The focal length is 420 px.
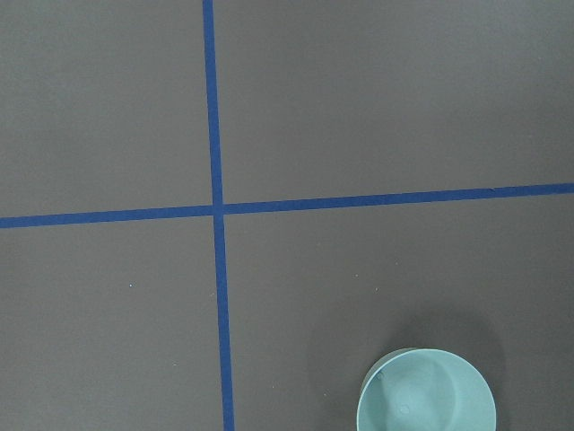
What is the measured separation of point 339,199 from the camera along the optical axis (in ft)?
1.342

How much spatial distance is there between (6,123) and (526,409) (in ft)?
1.900

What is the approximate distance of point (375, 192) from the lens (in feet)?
1.347

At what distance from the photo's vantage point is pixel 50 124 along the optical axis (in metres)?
0.401

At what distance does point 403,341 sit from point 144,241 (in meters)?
0.269

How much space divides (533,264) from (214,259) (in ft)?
1.036

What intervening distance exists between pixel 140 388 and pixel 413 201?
31.9cm

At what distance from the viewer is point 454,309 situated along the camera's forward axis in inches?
16.14

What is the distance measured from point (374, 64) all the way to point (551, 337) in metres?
0.324

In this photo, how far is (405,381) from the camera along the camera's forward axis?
40.4cm

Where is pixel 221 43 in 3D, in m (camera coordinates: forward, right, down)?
(0.409, -0.065, -0.171)

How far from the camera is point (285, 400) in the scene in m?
0.401

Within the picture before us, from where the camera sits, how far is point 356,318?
15.99 inches

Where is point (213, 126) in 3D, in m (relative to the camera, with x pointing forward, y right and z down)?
(0.407, -0.072, -0.089)

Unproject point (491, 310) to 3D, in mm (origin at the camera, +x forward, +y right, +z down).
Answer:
(411, 203, 92)

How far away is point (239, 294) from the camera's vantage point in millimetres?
402

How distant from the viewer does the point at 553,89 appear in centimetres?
42.1

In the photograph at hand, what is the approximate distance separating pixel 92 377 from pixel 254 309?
16.5 cm
